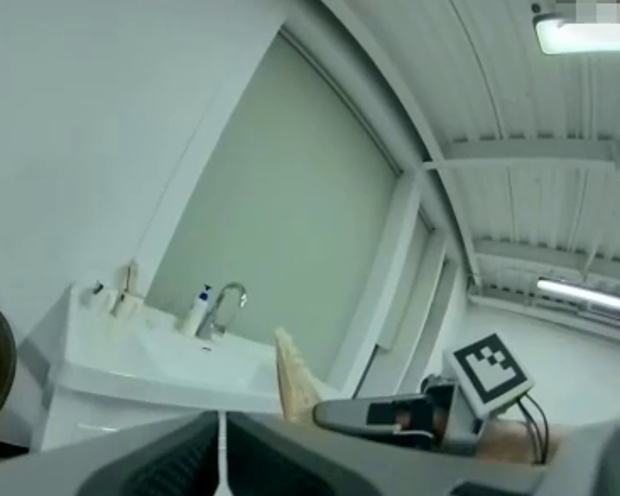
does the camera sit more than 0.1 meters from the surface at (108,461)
No.
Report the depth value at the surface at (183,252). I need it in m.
Around 0.987 meters.
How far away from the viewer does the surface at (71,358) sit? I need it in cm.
Around 24.3 centimeters.
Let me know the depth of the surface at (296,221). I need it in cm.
Around 148.9 centimeters.
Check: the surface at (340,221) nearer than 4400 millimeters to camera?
Yes.
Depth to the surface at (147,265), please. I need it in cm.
Around 74.7 centimeters.
